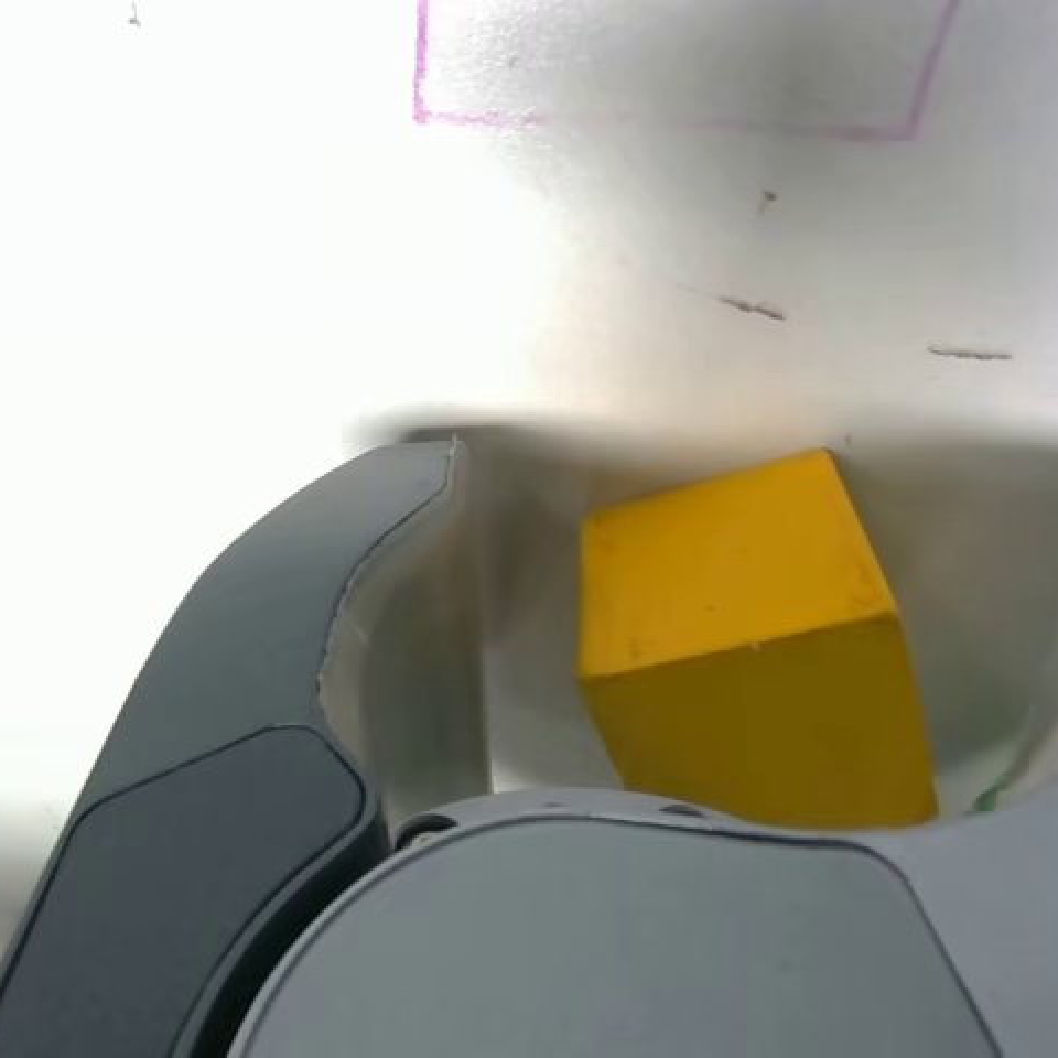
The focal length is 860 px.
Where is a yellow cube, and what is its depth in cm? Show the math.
Position in the image: (746, 677)
Edges: (588, 704), (901, 628)
Span in the image = √((901 − 588)² + (704 − 628)²) = 322 px
True span ≈ 3.9 cm
Distance = focal length × true span ÷ span in the image = 860 × 3.9 ÷ 322 = 10.4 cm
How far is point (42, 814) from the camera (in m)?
0.217
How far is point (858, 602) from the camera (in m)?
0.103
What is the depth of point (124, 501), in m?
0.157
